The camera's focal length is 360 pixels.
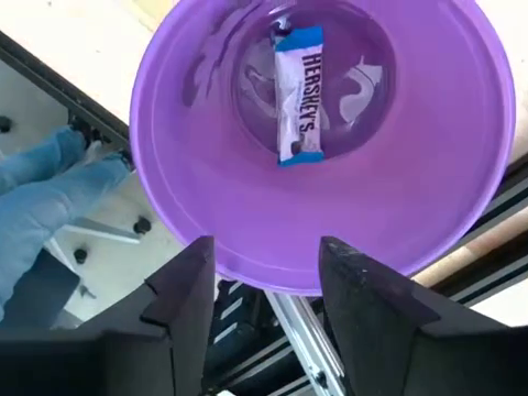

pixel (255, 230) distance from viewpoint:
19.5 cm.
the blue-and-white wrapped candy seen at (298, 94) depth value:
22.1 cm.
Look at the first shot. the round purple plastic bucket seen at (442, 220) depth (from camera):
15.7 cm.
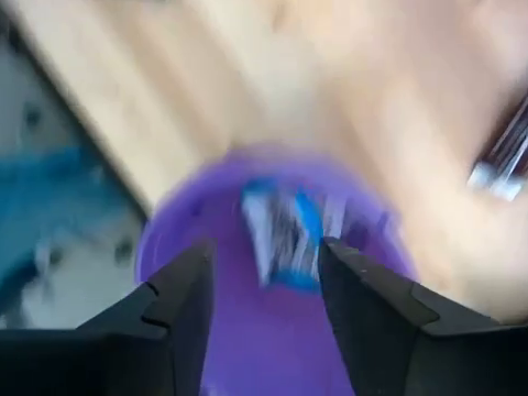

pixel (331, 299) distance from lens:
9.6 cm.
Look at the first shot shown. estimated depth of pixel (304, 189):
22.9 cm.
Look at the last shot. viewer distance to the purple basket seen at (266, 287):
27.3 cm.
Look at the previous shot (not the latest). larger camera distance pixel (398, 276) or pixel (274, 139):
Pixel (274, 139).
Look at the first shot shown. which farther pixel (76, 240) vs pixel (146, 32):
Pixel (76, 240).
